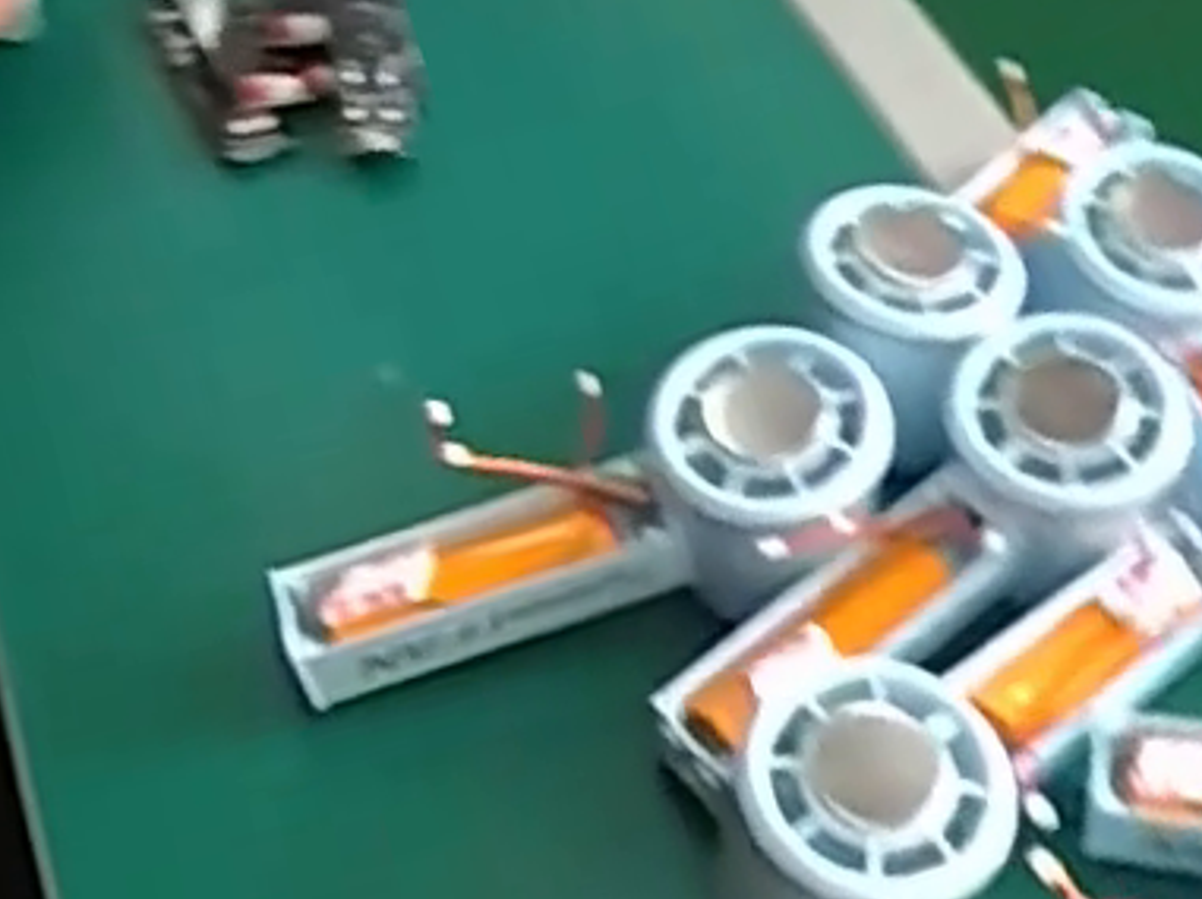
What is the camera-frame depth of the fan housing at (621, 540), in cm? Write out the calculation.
Opposite edges: (281, 641), (896, 414)
Real size across the view: about 15.9 cm
Size in the image = sqrt((896 - 281)^2 + (641 - 414)^2) = 656 px
Focal length: about 1790 px
Distance = focal length * real size / size in the image = 1790 * 15.9 / 656 = 43.4 cm
